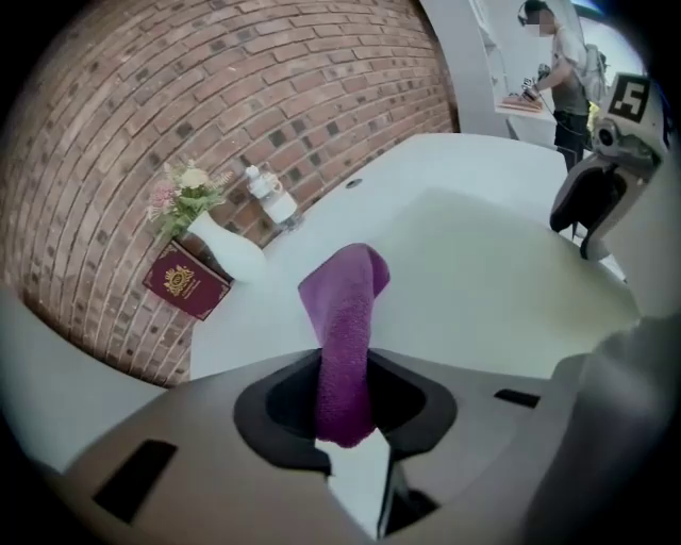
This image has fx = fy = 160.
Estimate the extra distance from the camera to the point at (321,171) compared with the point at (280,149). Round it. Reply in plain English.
Around 0.10 metres deeper.
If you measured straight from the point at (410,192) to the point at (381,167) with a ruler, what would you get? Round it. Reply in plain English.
I'd say 0.22 metres.
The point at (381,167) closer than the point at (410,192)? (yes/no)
no
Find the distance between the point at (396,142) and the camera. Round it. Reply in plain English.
Estimated at 0.59 metres.
